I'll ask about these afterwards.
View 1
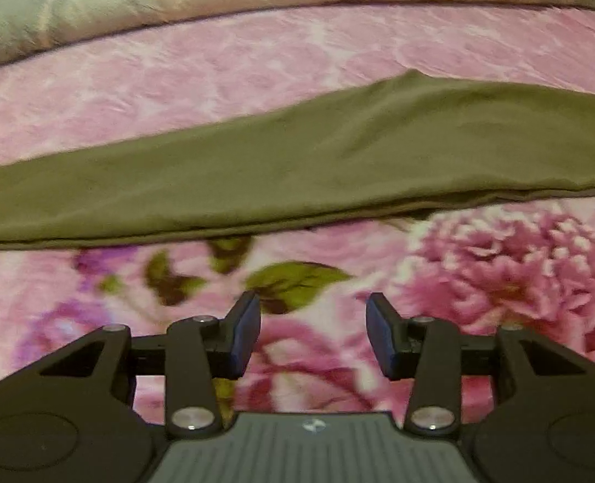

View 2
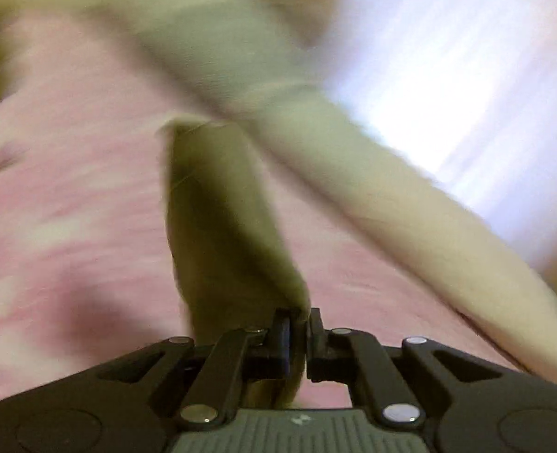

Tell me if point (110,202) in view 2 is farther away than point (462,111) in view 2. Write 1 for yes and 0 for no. 0
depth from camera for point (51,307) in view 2 192 mm
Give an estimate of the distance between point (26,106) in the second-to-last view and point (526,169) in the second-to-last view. 700 mm
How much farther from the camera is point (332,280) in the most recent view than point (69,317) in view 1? 194 mm
